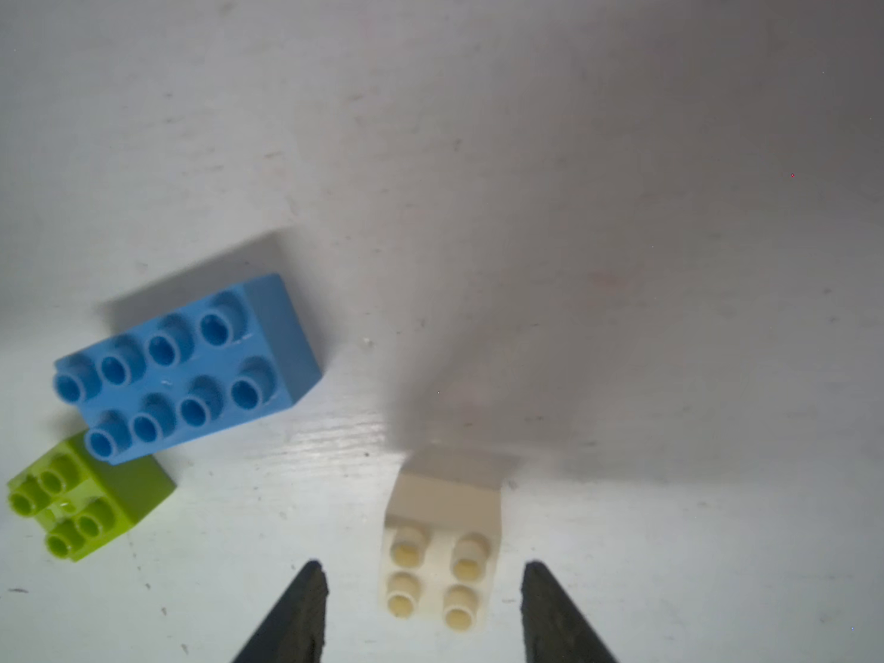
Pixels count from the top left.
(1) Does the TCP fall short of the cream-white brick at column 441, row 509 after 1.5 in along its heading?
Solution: no
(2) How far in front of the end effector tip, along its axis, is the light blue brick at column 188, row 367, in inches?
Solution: about 1.2 in
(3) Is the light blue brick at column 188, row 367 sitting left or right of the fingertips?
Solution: left
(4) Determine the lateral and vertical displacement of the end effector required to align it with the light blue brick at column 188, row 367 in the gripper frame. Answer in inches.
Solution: left: 2.3 in / up: 1.5 in
